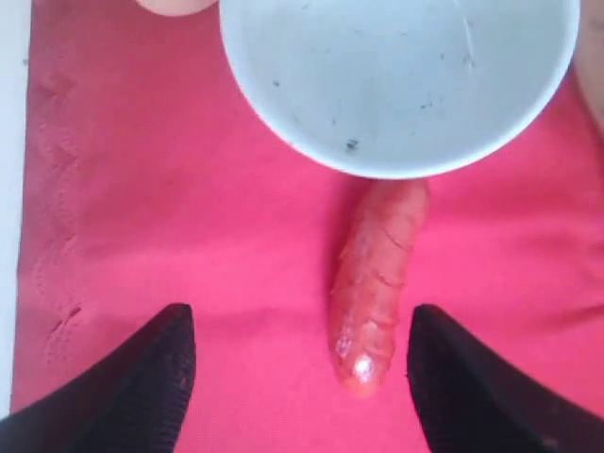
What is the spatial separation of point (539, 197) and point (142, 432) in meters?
0.191

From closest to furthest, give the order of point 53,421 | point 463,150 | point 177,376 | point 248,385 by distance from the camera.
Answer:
point 53,421 < point 177,376 < point 463,150 < point 248,385

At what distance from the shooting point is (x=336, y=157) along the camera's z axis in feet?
0.547

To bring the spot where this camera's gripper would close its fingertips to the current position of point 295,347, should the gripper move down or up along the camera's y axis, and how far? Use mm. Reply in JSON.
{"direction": "down", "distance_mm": 28}

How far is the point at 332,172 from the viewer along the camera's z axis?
21.4cm

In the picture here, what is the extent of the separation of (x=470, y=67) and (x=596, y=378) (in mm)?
145

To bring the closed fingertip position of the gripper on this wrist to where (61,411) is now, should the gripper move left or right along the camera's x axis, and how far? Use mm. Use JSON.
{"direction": "left", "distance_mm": 37}

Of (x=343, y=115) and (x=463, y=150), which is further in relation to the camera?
(x=343, y=115)

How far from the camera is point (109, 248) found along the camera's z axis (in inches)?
8.35

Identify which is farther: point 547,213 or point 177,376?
point 547,213

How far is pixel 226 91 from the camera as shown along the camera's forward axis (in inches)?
8.67

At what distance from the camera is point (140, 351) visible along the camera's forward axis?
9.0cm

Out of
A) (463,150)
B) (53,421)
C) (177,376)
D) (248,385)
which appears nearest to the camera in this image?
(53,421)

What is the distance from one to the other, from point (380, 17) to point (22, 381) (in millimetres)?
229

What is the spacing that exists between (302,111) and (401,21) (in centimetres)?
6.4

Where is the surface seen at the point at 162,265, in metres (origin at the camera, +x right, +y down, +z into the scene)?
(-0.062, 0.026, 0.211)

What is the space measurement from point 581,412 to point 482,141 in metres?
0.111

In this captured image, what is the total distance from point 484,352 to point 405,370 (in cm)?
12.0

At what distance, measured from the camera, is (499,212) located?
0.211 metres

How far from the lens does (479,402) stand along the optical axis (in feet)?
0.260

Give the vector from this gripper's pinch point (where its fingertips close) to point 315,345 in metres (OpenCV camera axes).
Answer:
(0.005, 0.027, 0.085)

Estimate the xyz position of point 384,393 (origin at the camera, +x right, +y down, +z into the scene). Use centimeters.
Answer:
(3.7, 8.0, 20.2)

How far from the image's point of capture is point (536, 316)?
205mm

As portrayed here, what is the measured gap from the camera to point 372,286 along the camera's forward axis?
0.601 feet

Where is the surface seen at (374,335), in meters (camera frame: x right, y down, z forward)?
(0.029, 0.050, 0.183)

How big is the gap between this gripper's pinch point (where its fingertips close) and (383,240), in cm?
7.6
